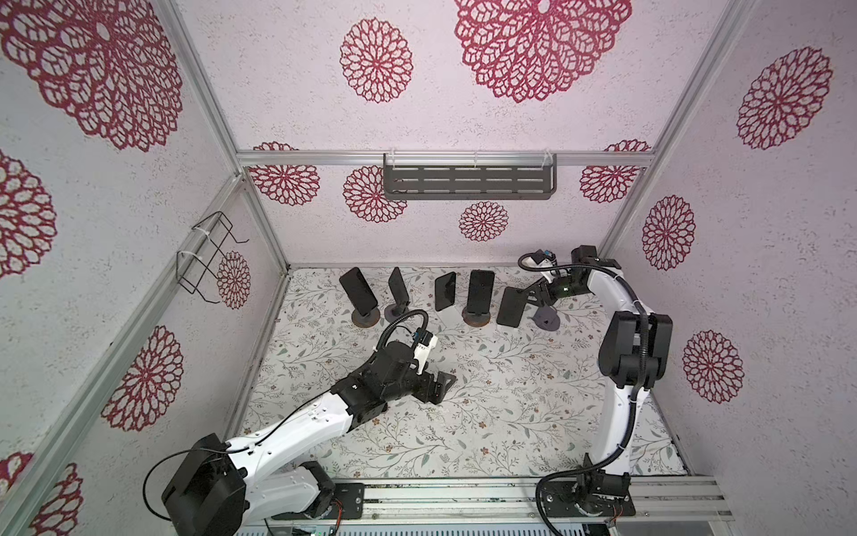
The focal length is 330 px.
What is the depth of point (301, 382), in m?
0.944
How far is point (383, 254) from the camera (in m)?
1.252
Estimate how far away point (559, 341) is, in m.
1.036
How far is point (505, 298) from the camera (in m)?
0.998
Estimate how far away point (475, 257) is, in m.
1.276
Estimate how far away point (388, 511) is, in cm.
74.6
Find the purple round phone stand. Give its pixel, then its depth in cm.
(392, 312), 108.9 cm
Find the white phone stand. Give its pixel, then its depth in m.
(451, 319), 1.085 m
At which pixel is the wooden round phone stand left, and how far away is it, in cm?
(361, 321), 106.2 cm
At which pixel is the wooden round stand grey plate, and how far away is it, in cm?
(476, 320), 108.1 cm
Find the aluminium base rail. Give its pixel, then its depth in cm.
(592, 502), 69.4 cm
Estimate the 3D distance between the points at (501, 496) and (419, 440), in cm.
22.8
